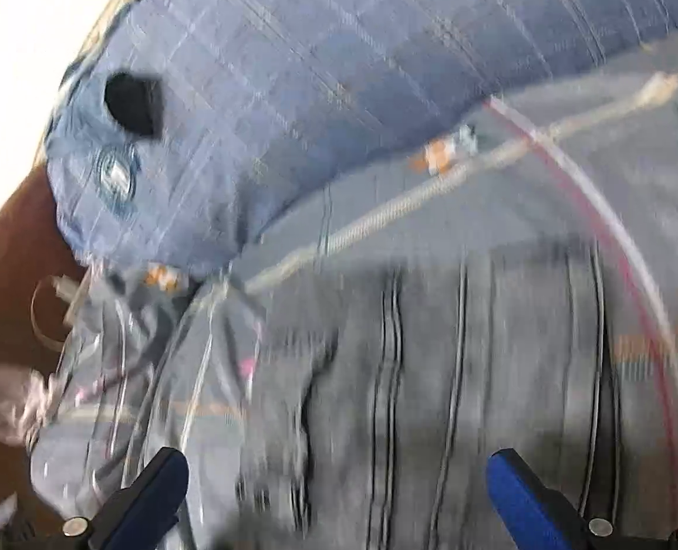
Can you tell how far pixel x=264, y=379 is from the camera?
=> 23.4 cm, roughly.
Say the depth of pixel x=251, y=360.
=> 34.9 cm from the camera.
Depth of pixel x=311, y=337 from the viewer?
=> Approximately 22.1 cm.
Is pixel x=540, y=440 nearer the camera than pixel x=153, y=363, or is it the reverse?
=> pixel x=540, y=440
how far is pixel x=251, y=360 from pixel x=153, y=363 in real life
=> Somewhere around 28.7 cm.
